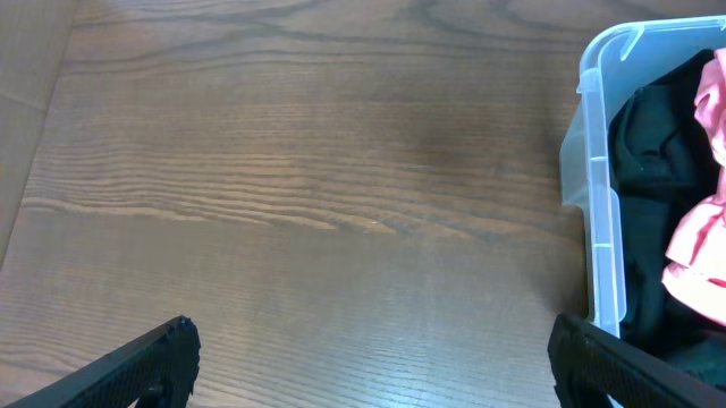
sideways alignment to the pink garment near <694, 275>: right by 21 centimetres
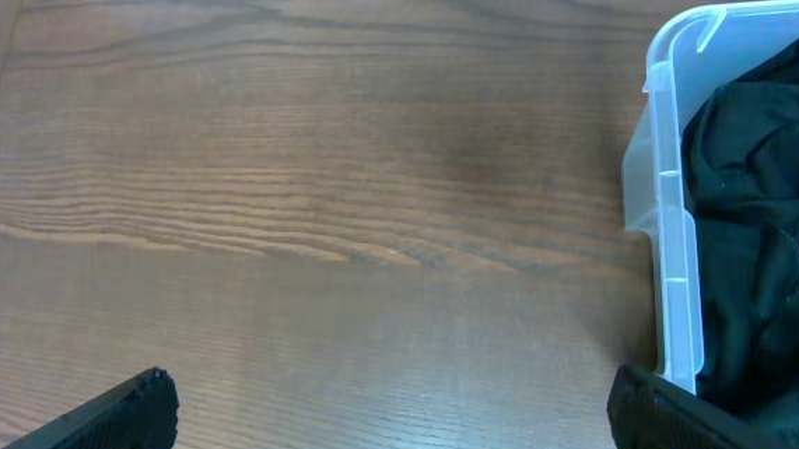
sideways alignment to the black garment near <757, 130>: right by 21 centimetres
